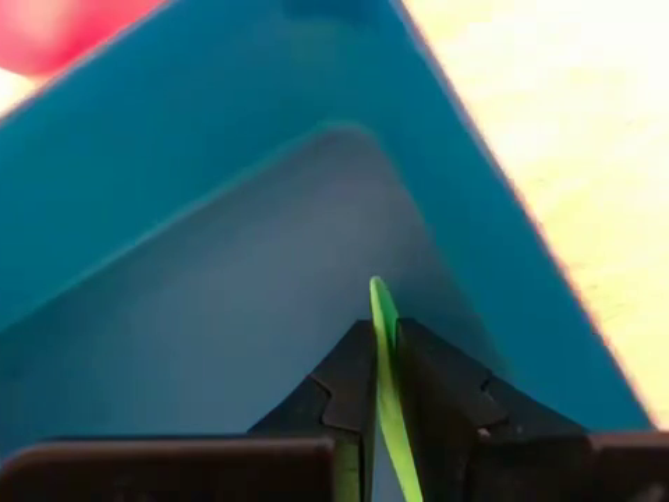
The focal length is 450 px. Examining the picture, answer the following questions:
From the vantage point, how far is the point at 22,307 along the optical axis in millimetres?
150

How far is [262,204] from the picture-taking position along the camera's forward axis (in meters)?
0.139

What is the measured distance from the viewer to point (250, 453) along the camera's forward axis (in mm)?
35

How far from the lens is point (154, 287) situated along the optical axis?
0.144 m

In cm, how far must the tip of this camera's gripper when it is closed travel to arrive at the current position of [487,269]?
3.9

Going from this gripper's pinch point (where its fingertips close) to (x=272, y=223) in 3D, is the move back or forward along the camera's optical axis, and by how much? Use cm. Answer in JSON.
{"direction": "forward", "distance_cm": 2.8}

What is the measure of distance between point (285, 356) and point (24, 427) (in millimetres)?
95

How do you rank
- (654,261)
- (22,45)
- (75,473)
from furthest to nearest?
(22,45) > (654,261) > (75,473)

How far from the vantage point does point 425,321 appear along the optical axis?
12.8cm

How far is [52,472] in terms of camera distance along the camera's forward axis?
0.036 m

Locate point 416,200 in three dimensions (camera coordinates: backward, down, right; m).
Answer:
(-0.130, -0.015, 0.024)

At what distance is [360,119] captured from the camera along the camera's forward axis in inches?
5.26

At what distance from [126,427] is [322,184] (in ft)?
0.326

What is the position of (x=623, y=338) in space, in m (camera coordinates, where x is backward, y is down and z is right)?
(-0.120, 0.024, 0.078)

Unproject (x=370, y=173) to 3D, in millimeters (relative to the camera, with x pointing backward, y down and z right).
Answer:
(-133, -23, 11)

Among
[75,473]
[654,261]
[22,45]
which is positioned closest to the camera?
[75,473]

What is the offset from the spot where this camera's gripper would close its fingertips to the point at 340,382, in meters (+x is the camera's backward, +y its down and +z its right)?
(0.037, 0.001, -0.010)

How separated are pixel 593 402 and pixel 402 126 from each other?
93mm

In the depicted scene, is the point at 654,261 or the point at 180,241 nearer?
the point at 654,261

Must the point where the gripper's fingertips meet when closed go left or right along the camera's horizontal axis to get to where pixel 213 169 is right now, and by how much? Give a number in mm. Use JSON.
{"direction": "left", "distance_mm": 48}

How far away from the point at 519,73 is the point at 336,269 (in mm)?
76

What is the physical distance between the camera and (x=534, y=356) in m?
0.124

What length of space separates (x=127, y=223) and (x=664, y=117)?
0.157m

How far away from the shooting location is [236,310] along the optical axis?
13.8 centimetres

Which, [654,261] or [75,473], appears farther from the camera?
[654,261]

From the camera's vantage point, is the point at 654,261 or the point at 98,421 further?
the point at 98,421

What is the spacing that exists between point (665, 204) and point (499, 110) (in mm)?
51
